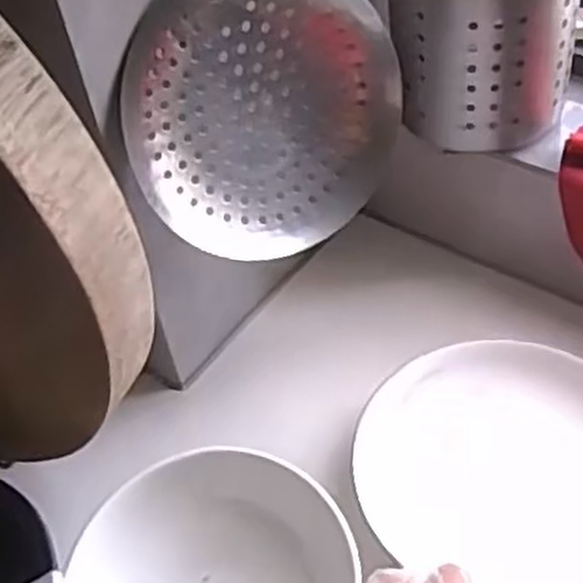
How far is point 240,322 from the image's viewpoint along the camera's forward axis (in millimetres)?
619

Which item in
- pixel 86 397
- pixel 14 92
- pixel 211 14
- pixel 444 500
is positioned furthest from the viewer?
pixel 444 500

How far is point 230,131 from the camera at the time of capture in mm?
481

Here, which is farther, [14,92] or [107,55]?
[107,55]

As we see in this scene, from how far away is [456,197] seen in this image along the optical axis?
2.022 ft

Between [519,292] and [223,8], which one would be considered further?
[519,292]

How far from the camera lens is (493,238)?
618mm

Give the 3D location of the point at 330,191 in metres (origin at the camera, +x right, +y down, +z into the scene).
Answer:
(0.024, -0.061, 0.510)

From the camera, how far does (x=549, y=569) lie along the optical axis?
18.06 inches

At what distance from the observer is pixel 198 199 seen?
0.478 meters

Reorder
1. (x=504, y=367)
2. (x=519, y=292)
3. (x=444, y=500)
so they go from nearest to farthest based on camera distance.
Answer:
1. (x=444, y=500)
2. (x=504, y=367)
3. (x=519, y=292)

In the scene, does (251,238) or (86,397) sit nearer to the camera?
(86,397)

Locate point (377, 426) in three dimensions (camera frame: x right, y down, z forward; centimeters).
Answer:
(5.5, 8.6, 53.7)

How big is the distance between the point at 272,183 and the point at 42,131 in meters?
0.207

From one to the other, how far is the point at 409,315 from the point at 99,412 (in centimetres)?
32.9

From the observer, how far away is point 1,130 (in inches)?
11.65

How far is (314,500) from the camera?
41.9 cm

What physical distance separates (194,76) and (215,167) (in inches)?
2.04

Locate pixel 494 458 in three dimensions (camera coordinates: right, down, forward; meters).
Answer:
(0.127, 0.104, 0.519)

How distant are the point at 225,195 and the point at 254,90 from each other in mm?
63

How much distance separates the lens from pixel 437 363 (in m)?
0.559

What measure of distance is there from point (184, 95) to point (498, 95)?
206 millimetres

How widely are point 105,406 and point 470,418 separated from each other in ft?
0.809
